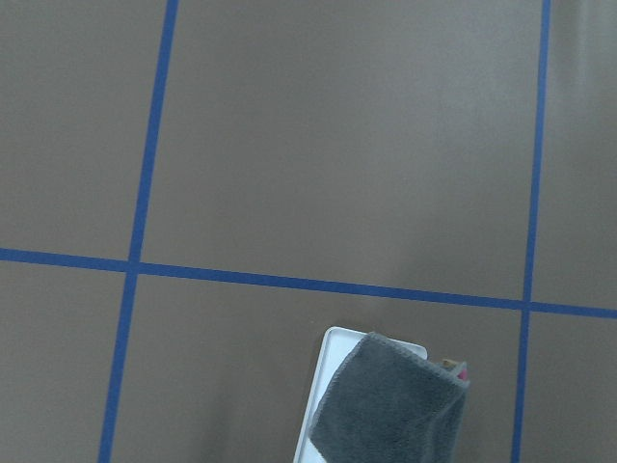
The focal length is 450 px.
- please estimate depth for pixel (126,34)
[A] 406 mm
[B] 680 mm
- [A] 406 mm
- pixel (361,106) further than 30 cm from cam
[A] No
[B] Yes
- [B] Yes
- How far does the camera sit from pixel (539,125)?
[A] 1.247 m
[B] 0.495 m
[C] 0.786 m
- [B] 0.495 m
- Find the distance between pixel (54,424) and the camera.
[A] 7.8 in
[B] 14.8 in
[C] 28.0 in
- [B] 14.8 in
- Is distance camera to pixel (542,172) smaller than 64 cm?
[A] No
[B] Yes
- [B] Yes
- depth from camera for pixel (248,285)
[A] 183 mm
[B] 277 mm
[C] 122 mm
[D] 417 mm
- [D] 417 mm
